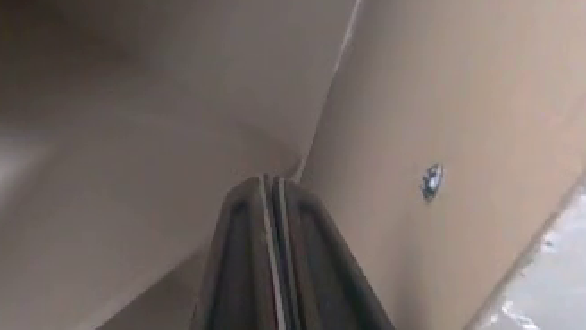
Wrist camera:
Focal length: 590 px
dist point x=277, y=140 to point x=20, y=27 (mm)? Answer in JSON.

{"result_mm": 287}

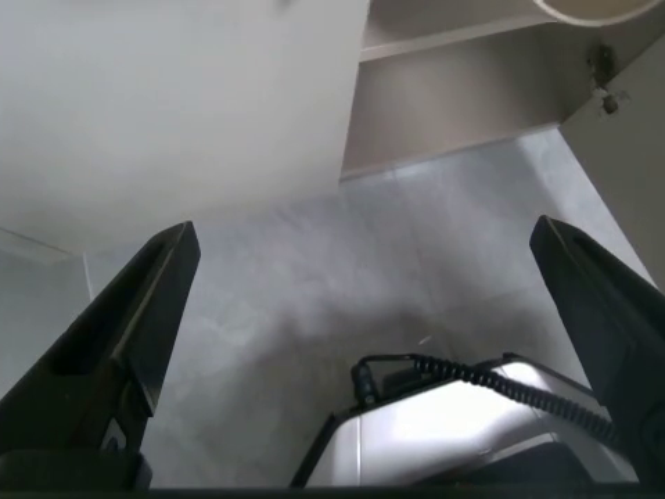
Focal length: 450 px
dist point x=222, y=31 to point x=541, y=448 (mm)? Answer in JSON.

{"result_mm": 521}

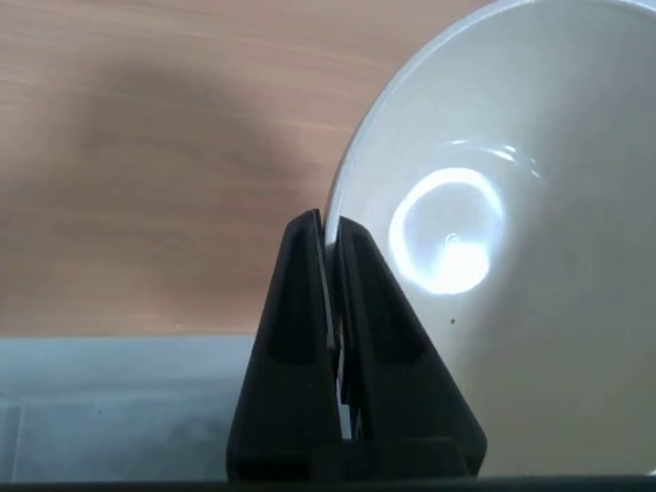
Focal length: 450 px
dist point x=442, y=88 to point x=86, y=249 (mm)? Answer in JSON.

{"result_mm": 163}

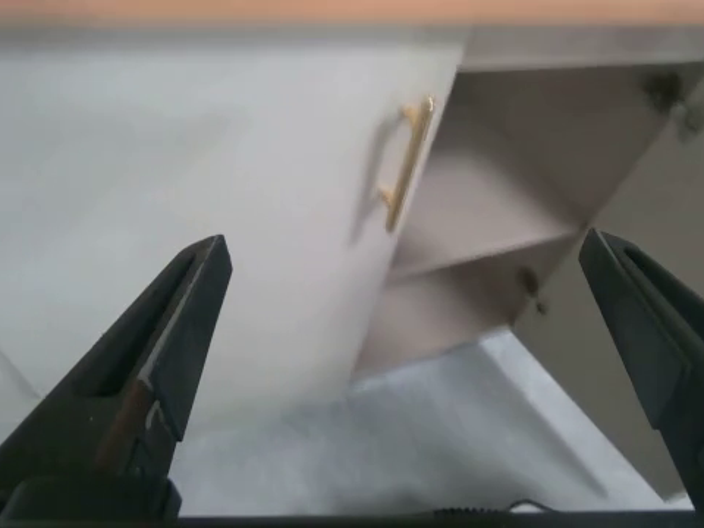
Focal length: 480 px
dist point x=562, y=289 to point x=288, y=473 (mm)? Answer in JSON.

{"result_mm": 557}

